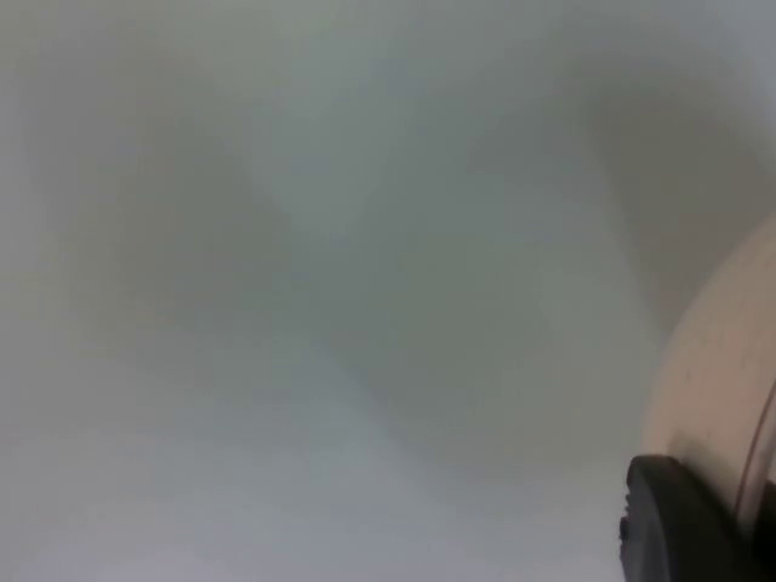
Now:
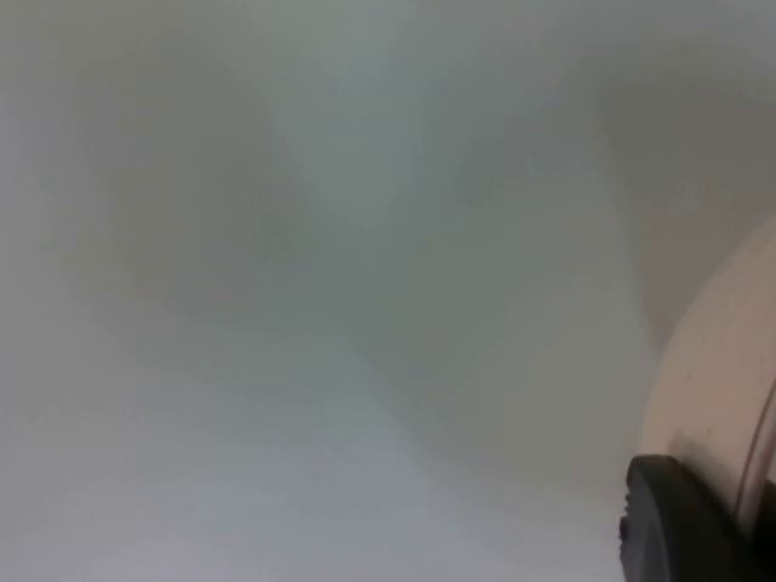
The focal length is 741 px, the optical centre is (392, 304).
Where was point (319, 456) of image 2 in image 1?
[311, 446]
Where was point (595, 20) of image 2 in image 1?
[548, 35]
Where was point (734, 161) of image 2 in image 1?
[680, 159]
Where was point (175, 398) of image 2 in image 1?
[175, 396]
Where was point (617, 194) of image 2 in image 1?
[575, 193]
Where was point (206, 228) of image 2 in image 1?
[199, 238]
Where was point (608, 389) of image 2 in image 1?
[575, 373]
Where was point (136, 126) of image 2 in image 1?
[131, 147]
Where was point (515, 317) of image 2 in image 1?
[487, 309]
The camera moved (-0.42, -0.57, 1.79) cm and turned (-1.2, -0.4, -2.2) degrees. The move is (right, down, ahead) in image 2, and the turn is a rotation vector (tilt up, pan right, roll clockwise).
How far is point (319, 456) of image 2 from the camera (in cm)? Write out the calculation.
Match in image 1: (311, 446)
Lens distortion: small
With the camera's turn undone = (311, 446) rotated by (1.2, 0.4, 2.2) degrees = (311, 427)
Parallax in y = 427 − 456 = -29 px
Pixels from centre = 427 − 304 = 123 px
Depth = (focal length × move down − pixels from centre × move ahead) ÷ parallax = (741 × (-0.57) − 123 × 1.79) ÷ (-29) = (-422.37 − 220.17) ÷ (-29) = -642.54 ÷ (-29) = 22.2 cm
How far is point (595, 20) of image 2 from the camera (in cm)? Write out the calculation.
Match in image 1: (548, 35)
Lens distortion: small
With the camera's turn undone = (548, 35) rotated by (1.2, 0.4, 2.2) degrees = (565, 23)
Parallax in x = 565 − 595 = -30 px
Pixels from centre = 565 − 392 = 173 px
Depth = (focal length × move right − pixels from centre × move ahead) ÷ parallax = (741 × (-0.42) − 173 × 1.79) ÷ (-30) = (-311.22 − 309.67) ÷ (-30) = -620.89 ÷ (-30) = 20.7 cm
